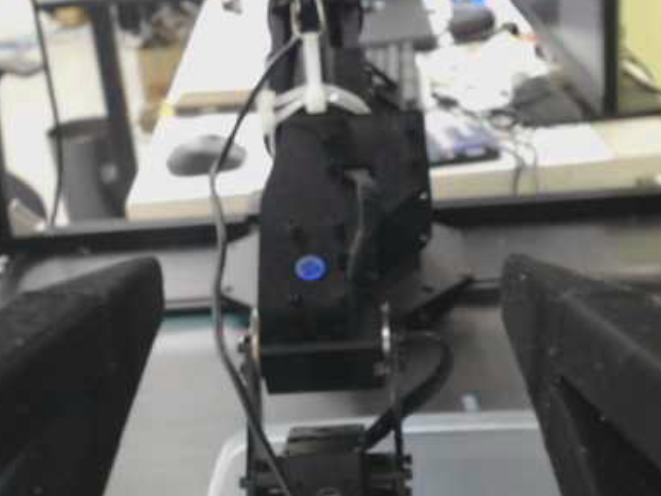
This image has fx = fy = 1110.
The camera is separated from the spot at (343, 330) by 0.458 meters.
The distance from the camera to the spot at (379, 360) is 0.466 meters.
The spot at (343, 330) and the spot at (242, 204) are 0.608 meters apart.
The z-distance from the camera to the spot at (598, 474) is 0.129 meters.
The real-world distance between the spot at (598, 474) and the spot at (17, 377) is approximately 0.066 meters.
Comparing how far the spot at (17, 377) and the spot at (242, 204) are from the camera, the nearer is the spot at (17, 377).
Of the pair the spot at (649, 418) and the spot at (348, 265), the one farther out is the spot at (348, 265).
